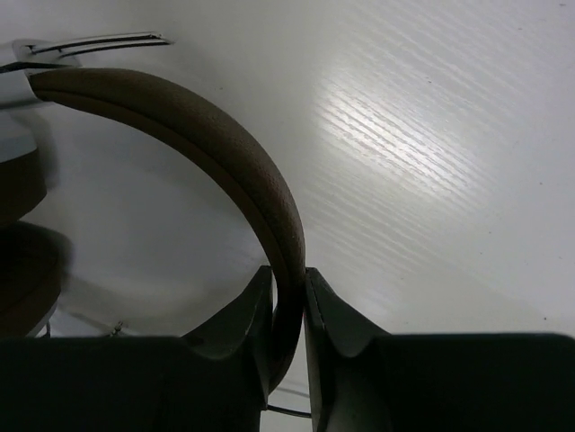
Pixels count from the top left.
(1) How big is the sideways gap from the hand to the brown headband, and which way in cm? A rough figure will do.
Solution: left: 4
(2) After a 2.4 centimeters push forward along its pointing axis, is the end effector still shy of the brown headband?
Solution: No.
